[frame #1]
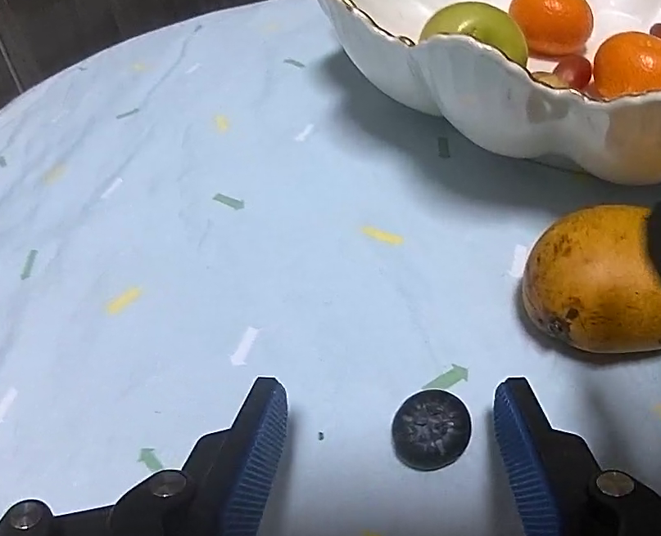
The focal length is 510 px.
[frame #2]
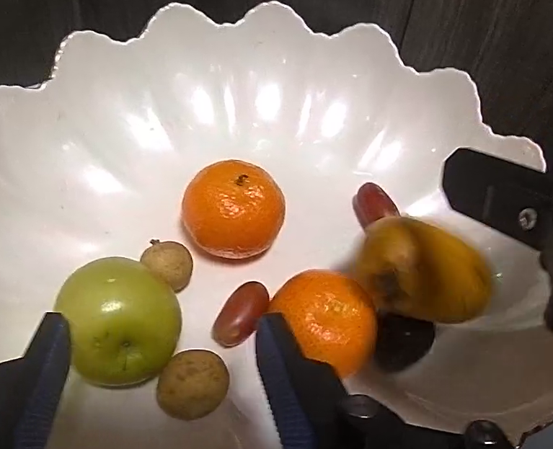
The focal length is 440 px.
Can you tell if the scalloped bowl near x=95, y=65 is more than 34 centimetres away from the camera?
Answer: no
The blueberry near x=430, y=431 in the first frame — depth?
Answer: approximately 12.4 centimetres
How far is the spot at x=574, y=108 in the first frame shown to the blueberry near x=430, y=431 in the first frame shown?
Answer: approximately 9.9 centimetres
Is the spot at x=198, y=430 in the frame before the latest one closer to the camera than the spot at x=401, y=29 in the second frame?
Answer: yes
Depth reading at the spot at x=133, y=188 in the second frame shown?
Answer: approximately 22.8 centimetres
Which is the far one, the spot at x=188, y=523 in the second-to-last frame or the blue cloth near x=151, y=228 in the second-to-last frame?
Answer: the blue cloth near x=151, y=228 in the second-to-last frame
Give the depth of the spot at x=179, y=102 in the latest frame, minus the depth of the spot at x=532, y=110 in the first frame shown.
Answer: 11.1 centimetres
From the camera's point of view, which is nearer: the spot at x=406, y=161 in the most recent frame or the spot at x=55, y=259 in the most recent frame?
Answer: the spot at x=55, y=259 in the most recent frame
